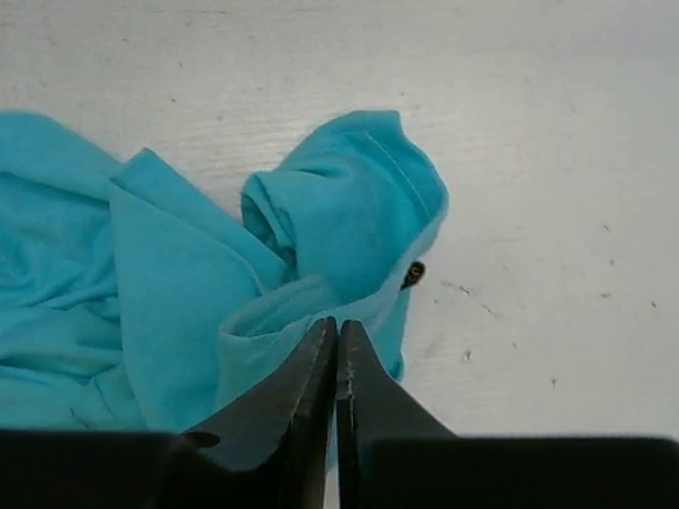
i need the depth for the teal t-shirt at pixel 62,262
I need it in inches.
11.1in
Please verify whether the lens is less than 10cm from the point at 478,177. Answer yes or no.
no
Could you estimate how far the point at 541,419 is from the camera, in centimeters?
31.5cm
